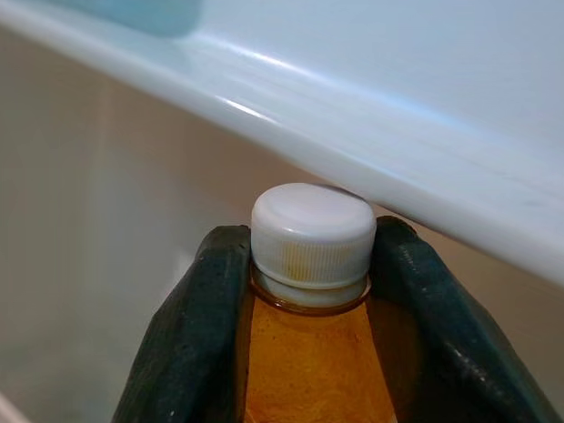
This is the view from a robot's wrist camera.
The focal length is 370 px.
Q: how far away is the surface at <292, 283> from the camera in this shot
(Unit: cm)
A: 7.4 centimetres or so.
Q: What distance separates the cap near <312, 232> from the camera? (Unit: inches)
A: 2.8 inches.
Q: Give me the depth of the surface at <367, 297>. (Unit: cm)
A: 8.1 centimetres.
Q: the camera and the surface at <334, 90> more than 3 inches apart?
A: yes
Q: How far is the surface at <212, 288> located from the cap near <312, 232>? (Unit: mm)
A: Looks like 22 millimetres.
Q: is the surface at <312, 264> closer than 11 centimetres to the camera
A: yes
